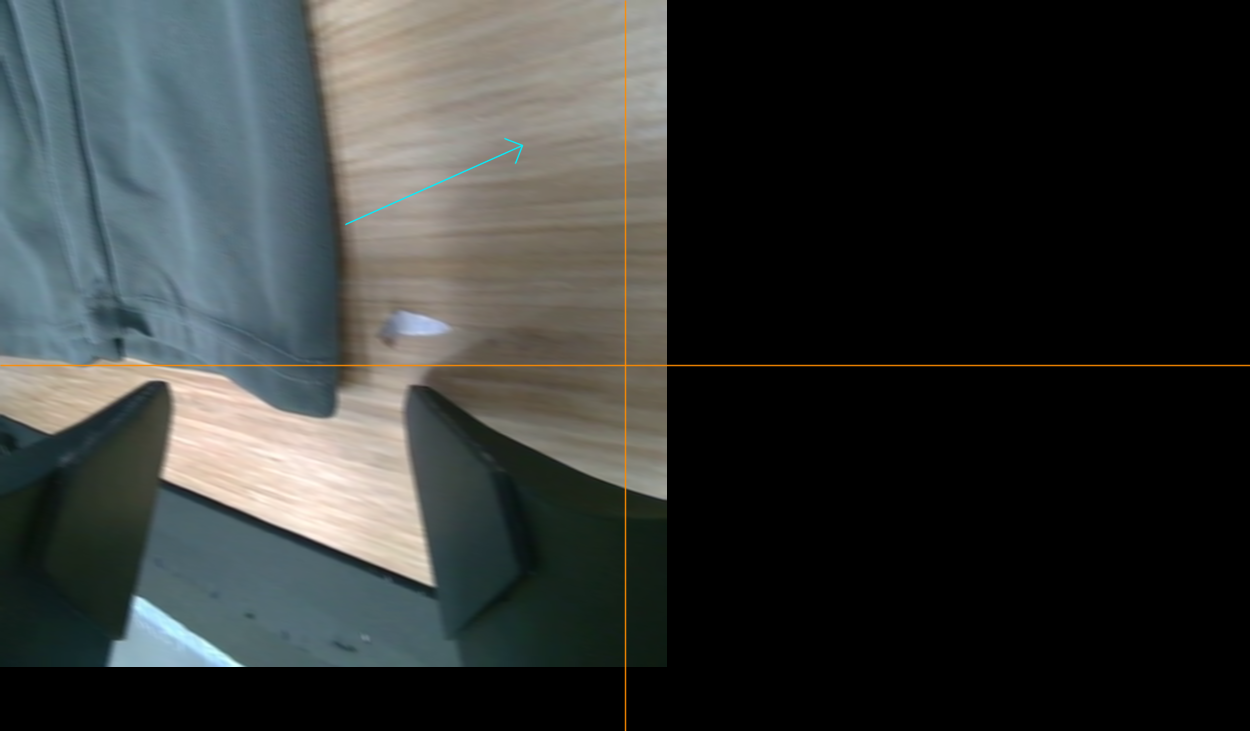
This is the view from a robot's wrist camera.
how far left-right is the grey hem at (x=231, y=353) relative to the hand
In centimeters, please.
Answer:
left: 1.9 cm
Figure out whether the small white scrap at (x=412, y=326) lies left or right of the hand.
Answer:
right
